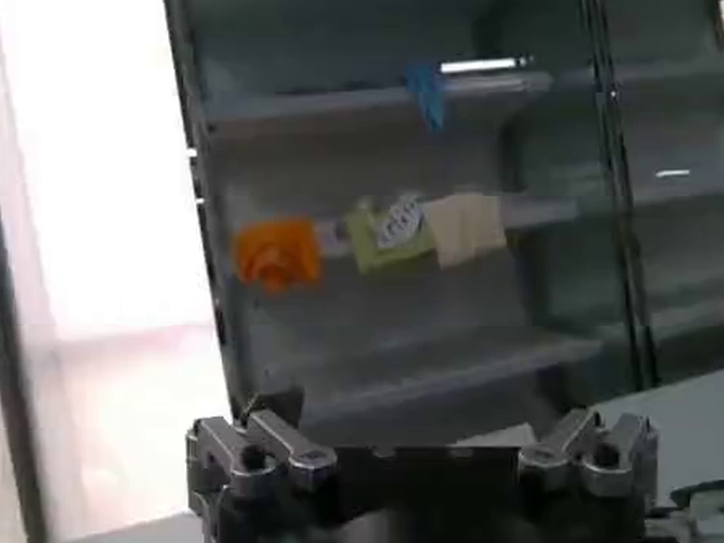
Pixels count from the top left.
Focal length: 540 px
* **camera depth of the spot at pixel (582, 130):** 1.301 m
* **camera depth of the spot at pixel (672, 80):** 1.476 m
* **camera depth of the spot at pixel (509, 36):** 1.525 m
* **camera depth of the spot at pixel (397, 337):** 1.616 m
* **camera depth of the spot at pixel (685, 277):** 1.774 m
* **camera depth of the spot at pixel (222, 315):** 1.077 m
